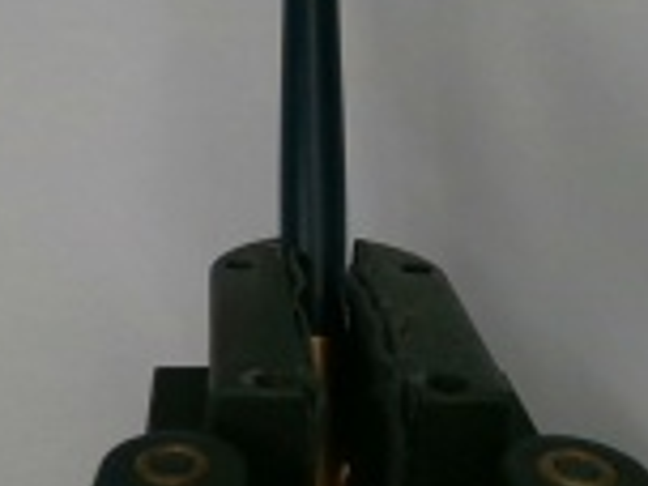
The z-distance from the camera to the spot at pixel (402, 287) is 4 inches.
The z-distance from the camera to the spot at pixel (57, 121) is 6 inches.
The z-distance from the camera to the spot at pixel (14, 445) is 6 inches.
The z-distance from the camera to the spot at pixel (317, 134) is 4 inches.
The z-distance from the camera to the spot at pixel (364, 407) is 3 inches.
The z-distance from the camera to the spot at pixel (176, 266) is 6 inches.
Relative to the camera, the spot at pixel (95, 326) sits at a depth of 6 inches.
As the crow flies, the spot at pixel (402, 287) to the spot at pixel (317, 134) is 1 inch.
